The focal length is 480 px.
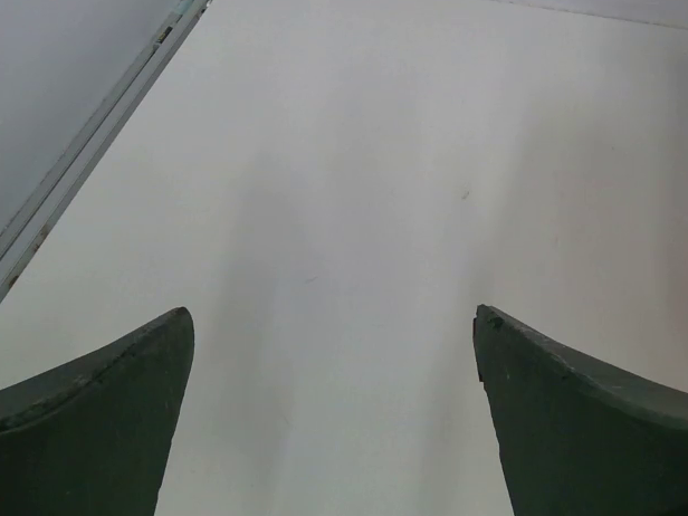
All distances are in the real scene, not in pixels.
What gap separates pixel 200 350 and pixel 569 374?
0.653 ft

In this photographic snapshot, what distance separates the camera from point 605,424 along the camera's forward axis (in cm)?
7.9

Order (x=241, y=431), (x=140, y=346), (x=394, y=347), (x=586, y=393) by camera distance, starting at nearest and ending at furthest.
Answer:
(x=586, y=393) → (x=140, y=346) → (x=241, y=431) → (x=394, y=347)

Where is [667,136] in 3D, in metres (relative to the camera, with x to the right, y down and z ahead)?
(0.237, -0.089, 0.353)

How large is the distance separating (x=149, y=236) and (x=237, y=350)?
0.097 m

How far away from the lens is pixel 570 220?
0.305 meters

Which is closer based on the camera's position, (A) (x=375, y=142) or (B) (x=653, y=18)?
(A) (x=375, y=142)

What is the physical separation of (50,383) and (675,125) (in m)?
0.425

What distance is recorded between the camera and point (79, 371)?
0.092m

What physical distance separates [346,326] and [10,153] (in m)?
0.266

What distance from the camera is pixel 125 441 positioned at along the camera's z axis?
0.098 m

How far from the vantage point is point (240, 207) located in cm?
30.4

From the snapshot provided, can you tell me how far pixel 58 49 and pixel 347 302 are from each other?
0.958 ft

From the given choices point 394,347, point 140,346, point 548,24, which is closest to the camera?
point 140,346

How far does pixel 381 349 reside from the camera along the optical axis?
25.3 centimetres

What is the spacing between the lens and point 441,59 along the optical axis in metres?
0.397

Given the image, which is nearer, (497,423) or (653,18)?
(497,423)

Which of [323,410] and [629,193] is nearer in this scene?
[323,410]

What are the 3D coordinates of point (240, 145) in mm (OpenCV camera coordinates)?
(-73, -79, 335)

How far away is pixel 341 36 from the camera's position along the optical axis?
41.2 cm

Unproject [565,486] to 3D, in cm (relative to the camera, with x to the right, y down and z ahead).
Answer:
(4.3, 4.4, 9.3)

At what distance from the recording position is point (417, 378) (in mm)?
245

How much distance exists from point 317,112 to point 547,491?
307mm
